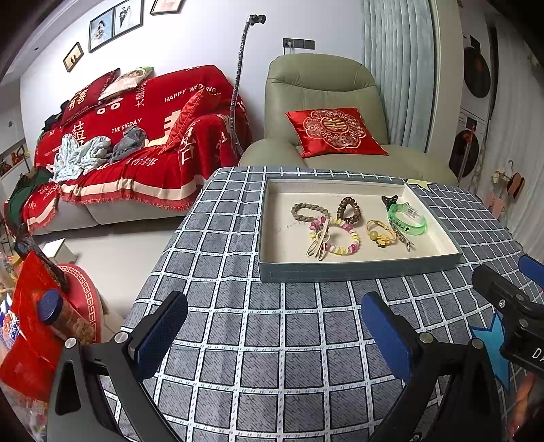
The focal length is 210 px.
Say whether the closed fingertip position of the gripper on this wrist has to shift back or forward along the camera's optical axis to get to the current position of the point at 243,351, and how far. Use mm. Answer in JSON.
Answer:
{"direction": "forward", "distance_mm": 44}

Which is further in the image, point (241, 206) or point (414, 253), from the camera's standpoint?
point (241, 206)

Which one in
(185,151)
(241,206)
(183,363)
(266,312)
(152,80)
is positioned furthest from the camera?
(152,80)

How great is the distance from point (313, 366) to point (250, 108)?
170.5 cm

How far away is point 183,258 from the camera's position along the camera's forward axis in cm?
26.5

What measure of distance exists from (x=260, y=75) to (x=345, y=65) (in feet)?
2.210

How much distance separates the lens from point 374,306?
0.092m

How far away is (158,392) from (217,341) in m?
0.085

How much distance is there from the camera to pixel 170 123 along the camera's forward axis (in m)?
1.198

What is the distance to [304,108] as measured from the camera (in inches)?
40.75

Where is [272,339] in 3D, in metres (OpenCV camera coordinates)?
(-0.002, 0.103, 0.184)

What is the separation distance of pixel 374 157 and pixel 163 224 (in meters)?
1.266

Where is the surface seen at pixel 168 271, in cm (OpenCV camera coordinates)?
(-13.8, 5.1, 24.5)

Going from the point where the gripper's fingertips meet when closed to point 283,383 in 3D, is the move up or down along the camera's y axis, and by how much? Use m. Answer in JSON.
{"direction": "down", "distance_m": 0.097}

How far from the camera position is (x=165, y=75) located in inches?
42.41

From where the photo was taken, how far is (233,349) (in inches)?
6.93

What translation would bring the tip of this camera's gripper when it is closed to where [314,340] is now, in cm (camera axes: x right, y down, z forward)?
(3.9, 6.9, 5.0)

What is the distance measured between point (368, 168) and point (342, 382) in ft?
2.469

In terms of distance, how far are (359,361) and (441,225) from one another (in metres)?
0.256

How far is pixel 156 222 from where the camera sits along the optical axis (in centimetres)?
124.3

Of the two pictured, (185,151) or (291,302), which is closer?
(291,302)

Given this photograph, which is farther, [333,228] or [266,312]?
[333,228]

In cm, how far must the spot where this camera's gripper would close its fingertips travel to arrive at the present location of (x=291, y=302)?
9.7

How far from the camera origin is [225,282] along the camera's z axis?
23.9 cm

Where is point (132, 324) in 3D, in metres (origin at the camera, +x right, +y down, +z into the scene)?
(-0.162, 0.105, 0.182)

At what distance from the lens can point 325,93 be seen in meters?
1.030

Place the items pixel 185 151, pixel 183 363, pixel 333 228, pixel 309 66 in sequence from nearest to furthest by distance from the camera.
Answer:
1. pixel 183 363
2. pixel 333 228
3. pixel 185 151
4. pixel 309 66
